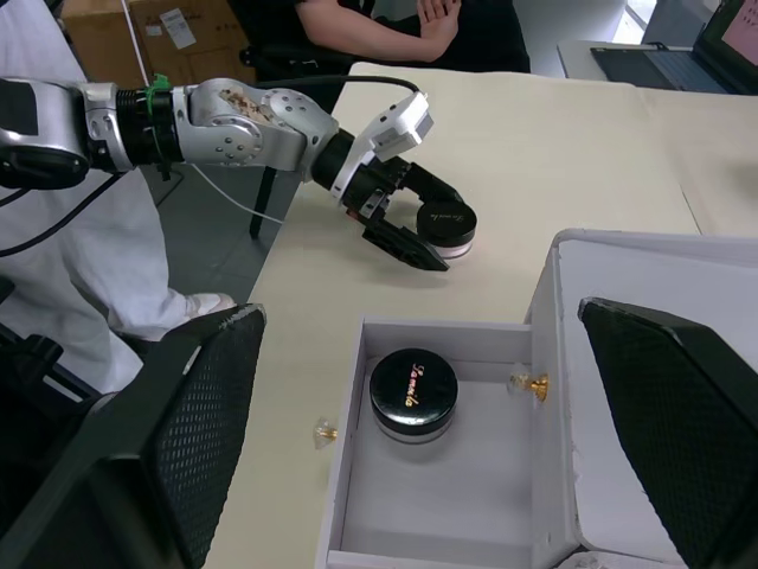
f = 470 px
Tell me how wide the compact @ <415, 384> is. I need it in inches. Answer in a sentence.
The compact @ <415, 384> is approximately 2.0 inches in width.
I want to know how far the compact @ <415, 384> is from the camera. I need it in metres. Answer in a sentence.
The compact @ <415, 384> appears at a camera distance of 0.281 metres.
